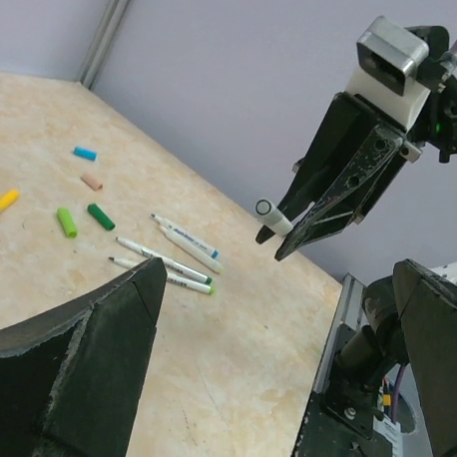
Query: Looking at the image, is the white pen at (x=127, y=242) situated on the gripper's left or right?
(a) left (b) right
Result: a
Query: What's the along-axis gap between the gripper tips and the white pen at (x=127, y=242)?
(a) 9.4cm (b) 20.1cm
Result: b
